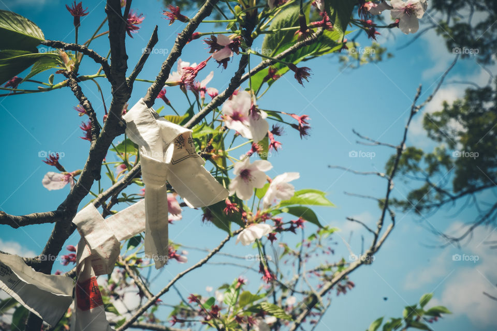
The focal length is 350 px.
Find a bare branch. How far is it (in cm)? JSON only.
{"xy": [82, 50], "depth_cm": 21.2}
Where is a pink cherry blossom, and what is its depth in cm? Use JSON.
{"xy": [245, 117], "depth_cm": 26.4}
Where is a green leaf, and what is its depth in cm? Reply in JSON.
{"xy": [300, 55], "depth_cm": 30.2}
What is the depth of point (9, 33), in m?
0.221
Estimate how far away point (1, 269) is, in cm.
21.4
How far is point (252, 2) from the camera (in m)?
0.230
